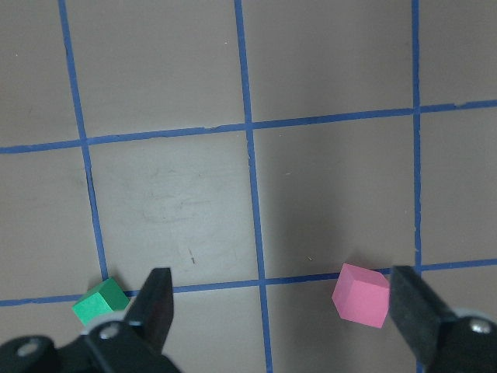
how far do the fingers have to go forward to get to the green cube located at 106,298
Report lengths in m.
0.318 meters.
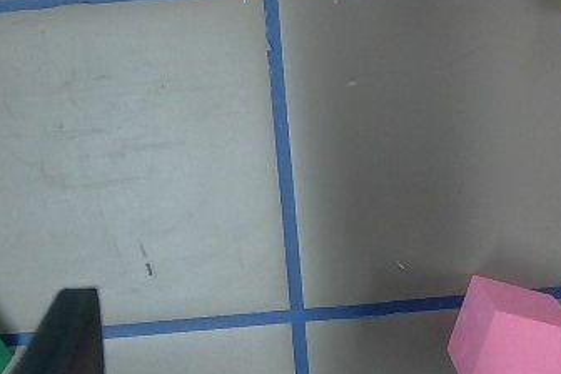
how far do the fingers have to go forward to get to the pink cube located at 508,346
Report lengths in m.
0.306 meters.
